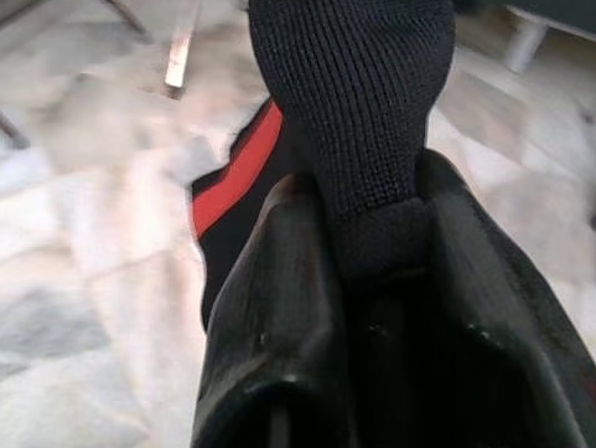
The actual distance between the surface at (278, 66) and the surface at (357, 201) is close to 2.4 cm.
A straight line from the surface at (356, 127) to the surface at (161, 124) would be 115.1 cm long.
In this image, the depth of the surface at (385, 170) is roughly 6.8 cm.
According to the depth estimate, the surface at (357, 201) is 6.9 cm from the camera.
